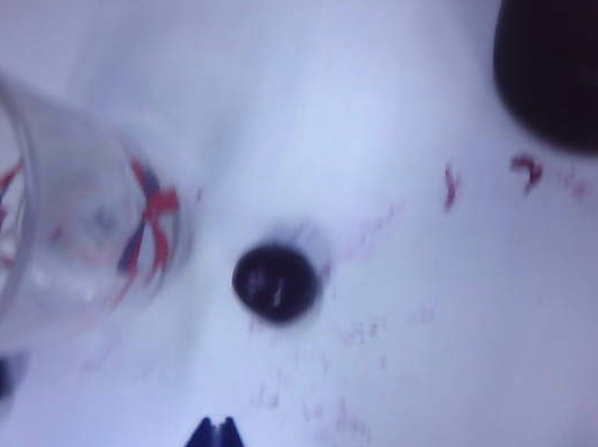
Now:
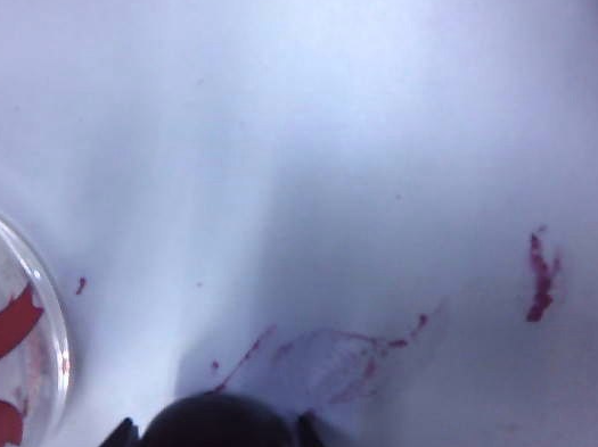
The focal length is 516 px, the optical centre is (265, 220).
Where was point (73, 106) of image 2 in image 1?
[209, 97]
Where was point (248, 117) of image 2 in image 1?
[307, 106]
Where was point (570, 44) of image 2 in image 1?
[464, 79]
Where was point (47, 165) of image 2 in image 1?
[189, 128]
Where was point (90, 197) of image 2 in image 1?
[212, 146]
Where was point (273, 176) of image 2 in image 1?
[318, 137]
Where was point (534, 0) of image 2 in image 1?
[448, 59]
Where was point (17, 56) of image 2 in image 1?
[181, 70]
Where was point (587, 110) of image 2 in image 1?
[471, 109]
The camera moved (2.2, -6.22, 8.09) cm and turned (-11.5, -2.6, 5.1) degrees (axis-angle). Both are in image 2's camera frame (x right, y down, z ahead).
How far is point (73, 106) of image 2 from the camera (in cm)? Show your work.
Match in image 1: (209, 97)
Lens distortion: small
Without the rotation = (209, 97) rotated by (11.5, 2.6, -5.1) degrees = (213, -14)
Disparity in x = 213 - 73 = 140 px
Pixels from centre = 213 - 265 = -52 px
Depth = (focal length × move right - pixels from centre × move ahead) / disparity = (516 × 2.2 - (-52) × 8.09) / 140 = (1135.2 - (-420.68)) / 140 = 1555.88 / 140 = 11.1 cm
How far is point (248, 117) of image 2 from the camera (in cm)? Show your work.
Match in image 1: (307, 106)
Lens distortion: small
Without the rotation = (307, 106) rotated by (11.5, 2.6, -5.1) degrees = (319, -15)
Disparity in y = -15 - 117 = -132 px
Pixels from centre = -15 - 220 = -235 px
Depth = (focal length × move down - pixels from centre × move ahead) / disparity = (516 × (-6.22) - (-235) × 8.09) / (-132) = (-3209.52 - (-1901.15)) / (-132) = -1308.37 / (-132) = 9.9 cm
